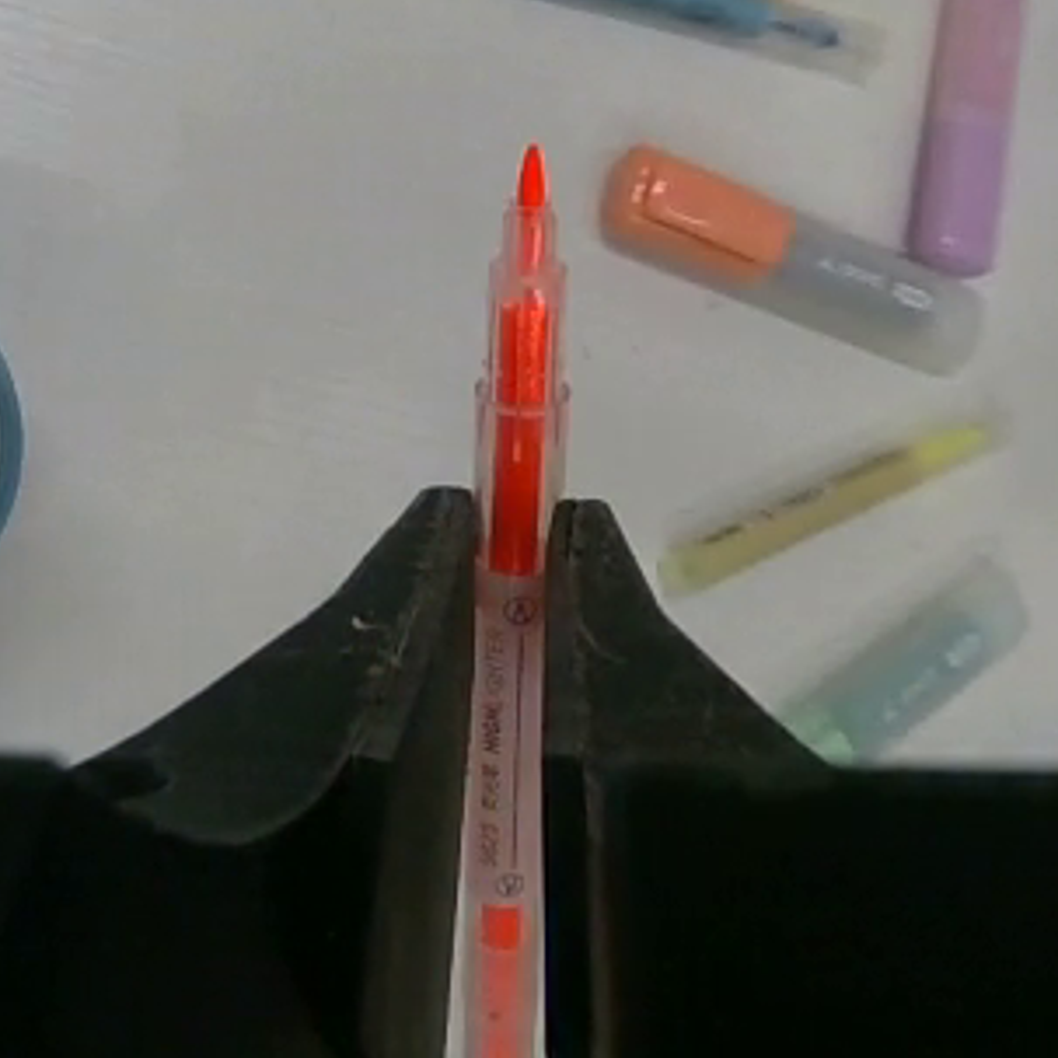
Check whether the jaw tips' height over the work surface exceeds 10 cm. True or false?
True.
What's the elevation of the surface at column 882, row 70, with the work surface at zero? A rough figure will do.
0 cm.
